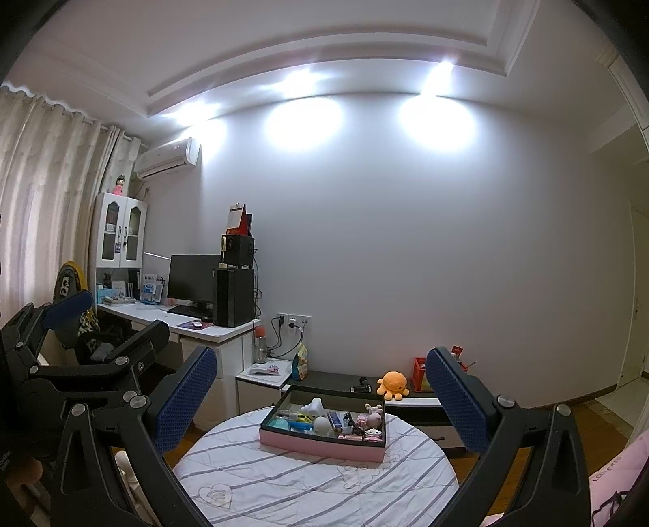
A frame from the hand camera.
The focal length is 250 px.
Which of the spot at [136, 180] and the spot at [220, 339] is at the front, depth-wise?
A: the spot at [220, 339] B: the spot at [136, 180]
A: the spot at [220, 339]
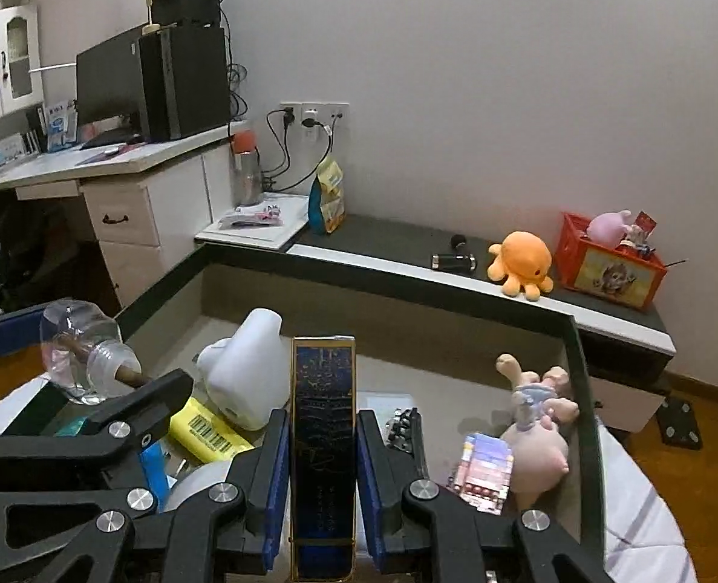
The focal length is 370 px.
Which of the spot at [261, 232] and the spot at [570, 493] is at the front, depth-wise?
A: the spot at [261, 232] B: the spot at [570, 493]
B: the spot at [570, 493]
